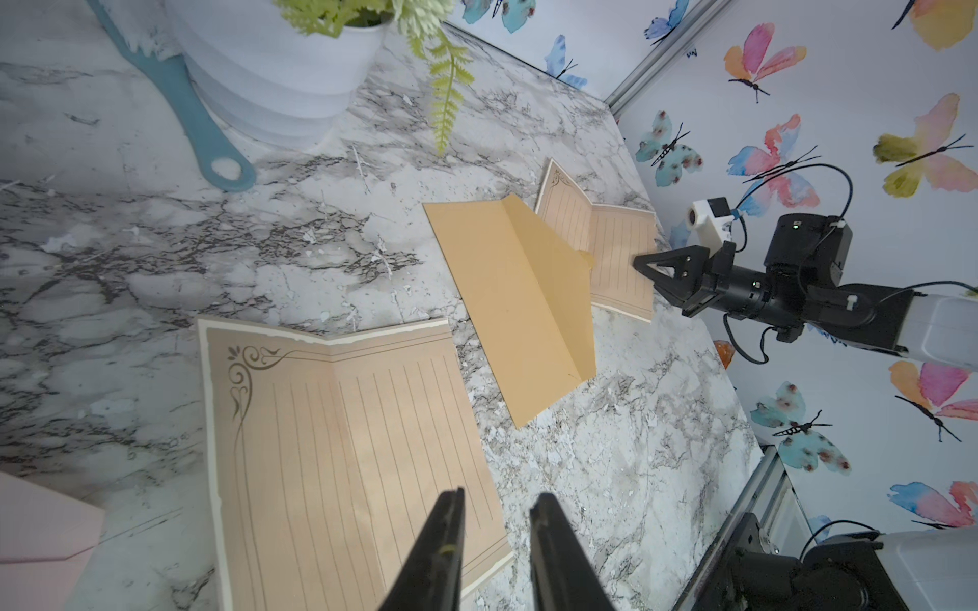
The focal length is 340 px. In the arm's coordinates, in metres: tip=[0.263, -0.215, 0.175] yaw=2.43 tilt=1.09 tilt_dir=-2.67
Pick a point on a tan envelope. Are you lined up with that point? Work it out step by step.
Tan envelope: pixel (518, 306)
Going straight down, the gripper lands at: (340, 509)
Gap right in the picture ≈ 0.145 m
Gap up in the picture ≈ 0.178 m
Picture right, in the arm's axes = (cos(yaw), sin(yaw)) = (cos(2.43), sin(2.43)) = (-0.757, 0.653)
Picture up, in the arm's axes = (-sin(yaw), cos(yaw)) = (-0.653, -0.757)
Move = gap right × picture right + gap up × picture up = 0.145 × (-0.757, 0.653) + 0.178 × (-0.653, -0.757) = (-0.226, -0.040) m
Target = tip + move = (0.263, -0.215) + (-0.226, -0.040) = (0.037, -0.255) m
Distance to move = √((-0.226)² + (-0.040)²) = 0.230 m
Lined up (within 0.02 m)? 0.230 ≥ 0.02, so no
